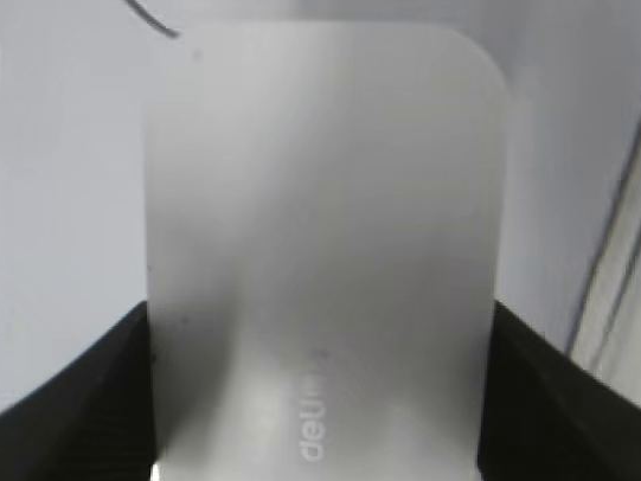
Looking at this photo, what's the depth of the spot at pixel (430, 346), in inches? 4.0 in.
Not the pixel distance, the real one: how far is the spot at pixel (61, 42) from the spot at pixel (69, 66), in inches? 0.4 in.
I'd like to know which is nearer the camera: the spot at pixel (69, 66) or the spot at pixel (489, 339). The spot at pixel (489, 339).
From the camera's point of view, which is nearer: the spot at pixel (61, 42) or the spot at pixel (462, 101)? The spot at pixel (462, 101).
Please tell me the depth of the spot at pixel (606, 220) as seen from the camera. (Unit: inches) 8.4 in.
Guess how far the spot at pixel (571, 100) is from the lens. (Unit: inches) 8.1 in.
